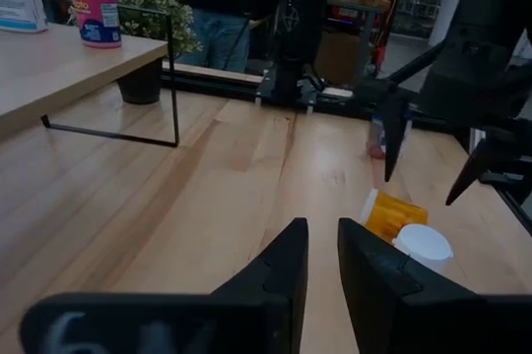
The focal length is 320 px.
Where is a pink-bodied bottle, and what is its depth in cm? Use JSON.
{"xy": [91, 18], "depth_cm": 32.4}
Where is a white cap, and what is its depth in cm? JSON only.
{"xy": [421, 242], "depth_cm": 24.7}
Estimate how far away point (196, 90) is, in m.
0.669
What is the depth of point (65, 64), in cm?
27.6
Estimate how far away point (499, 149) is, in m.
0.276
